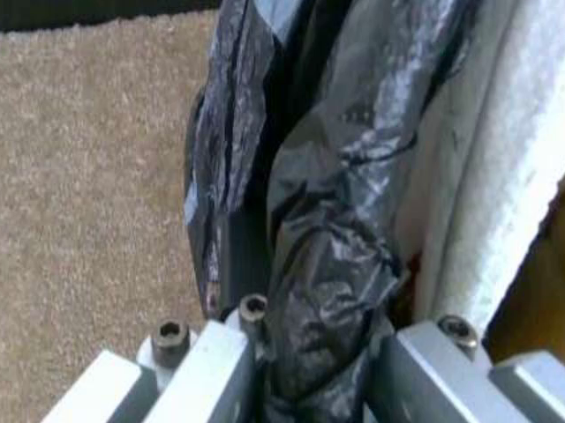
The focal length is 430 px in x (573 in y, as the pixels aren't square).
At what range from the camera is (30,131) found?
12.46 inches

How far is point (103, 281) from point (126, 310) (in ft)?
0.078

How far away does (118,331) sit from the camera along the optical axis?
1.018ft

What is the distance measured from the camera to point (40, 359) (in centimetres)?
29.2

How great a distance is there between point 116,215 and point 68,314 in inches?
2.55

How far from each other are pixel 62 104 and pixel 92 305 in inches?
4.84

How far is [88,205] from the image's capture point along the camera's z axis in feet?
1.047

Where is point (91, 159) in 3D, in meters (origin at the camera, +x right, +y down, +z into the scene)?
(-0.151, -0.031, 0.326)

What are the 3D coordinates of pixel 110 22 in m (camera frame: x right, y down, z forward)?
(-0.145, -0.120, 0.348)

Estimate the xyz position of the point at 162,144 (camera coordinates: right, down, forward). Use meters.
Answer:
(-0.098, -0.041, 0.344)

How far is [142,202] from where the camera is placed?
1.088 feet

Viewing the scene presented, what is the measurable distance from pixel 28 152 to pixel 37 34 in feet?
0.247

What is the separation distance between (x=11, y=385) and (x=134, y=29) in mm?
228

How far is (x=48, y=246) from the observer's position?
0.306 metres

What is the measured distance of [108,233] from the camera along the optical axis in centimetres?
32.0

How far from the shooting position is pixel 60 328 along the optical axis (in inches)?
11.78

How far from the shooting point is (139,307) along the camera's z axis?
1.043ft

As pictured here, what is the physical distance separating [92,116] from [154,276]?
10.9 centimetres
